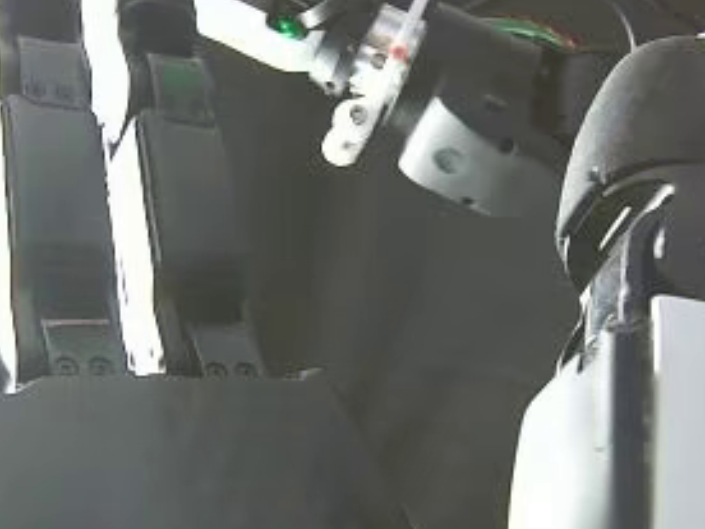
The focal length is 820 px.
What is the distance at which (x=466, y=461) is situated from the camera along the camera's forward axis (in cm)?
97.6

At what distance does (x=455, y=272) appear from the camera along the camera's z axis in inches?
37.56

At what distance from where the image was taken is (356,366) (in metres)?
0.979

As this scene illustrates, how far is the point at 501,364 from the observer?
3.152 ft

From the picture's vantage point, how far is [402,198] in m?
0.946

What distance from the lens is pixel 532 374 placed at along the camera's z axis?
0.958 meters
